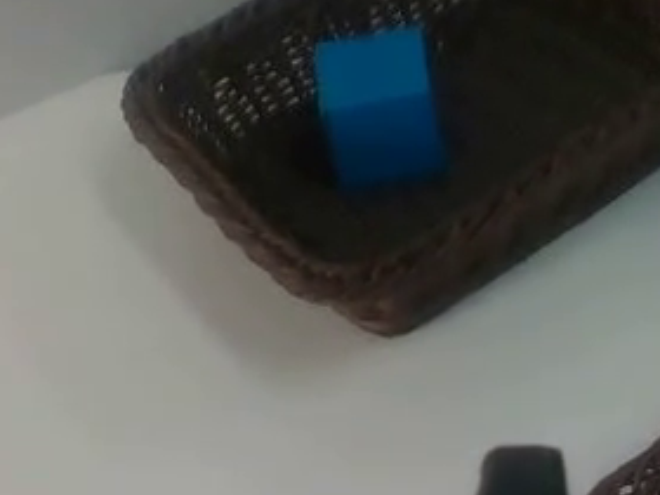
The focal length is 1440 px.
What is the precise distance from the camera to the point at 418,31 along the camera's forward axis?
0.659 meters

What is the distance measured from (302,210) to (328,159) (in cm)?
3.5

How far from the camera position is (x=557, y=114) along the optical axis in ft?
2.244

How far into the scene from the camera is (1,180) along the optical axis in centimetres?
74.8

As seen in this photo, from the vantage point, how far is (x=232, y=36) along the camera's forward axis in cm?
68.3

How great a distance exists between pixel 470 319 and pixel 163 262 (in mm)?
151

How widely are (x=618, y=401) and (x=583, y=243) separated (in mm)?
88

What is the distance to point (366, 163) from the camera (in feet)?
2.159

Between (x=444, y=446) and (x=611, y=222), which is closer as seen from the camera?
(x=444, y=446)

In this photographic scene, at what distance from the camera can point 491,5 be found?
2.445 ft

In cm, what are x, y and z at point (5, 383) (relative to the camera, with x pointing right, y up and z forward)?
(-14.0, -5.8, 65.6)

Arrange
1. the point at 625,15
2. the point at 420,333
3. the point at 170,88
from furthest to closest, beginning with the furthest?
the point at 625,15
the point at 170,88
the point at 420,333

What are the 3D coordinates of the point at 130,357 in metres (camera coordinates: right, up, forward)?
(-0.087, -0.048, 0.653)

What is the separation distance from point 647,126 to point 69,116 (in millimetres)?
319

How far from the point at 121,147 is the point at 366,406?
21.8 centimetres

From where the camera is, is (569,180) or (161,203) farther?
(161,203)

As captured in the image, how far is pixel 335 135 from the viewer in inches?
25.37

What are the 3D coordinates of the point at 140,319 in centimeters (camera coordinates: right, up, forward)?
(-8.5, -3.2, 66.7)

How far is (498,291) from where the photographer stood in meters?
0.640

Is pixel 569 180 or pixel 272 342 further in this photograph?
pixel 272 342

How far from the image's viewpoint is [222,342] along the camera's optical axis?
65.0cm

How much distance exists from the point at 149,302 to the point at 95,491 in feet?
0.322

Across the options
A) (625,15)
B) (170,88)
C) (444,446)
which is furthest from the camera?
(625,15)
